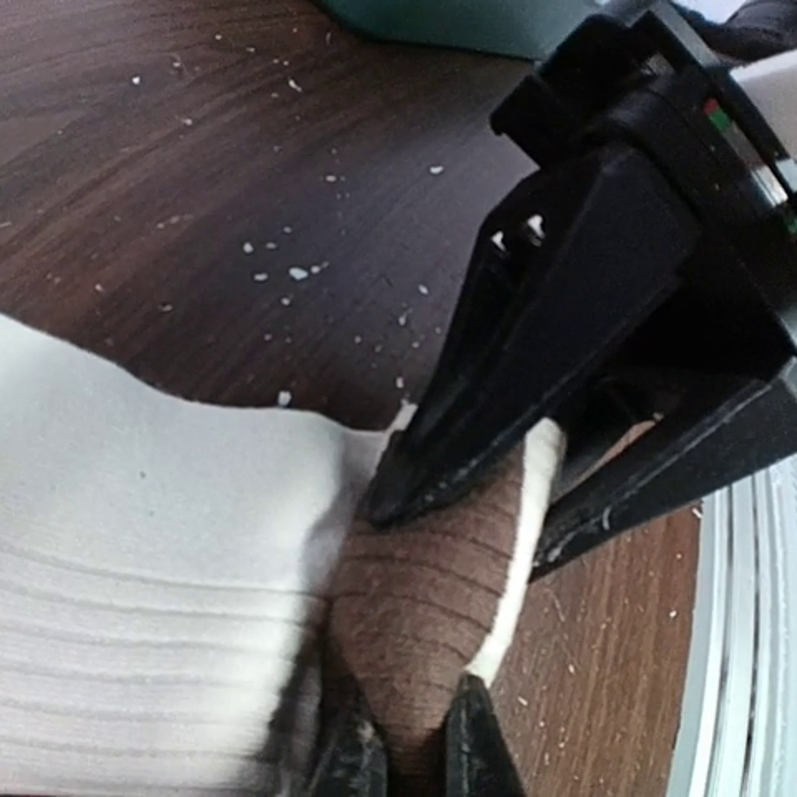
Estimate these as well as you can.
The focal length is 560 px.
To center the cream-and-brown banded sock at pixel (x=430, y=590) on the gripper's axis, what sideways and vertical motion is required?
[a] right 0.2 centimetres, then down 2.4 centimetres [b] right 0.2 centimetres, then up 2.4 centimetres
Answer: [b]
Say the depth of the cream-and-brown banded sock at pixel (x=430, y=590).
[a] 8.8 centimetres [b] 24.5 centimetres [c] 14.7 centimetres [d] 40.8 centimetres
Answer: [a]
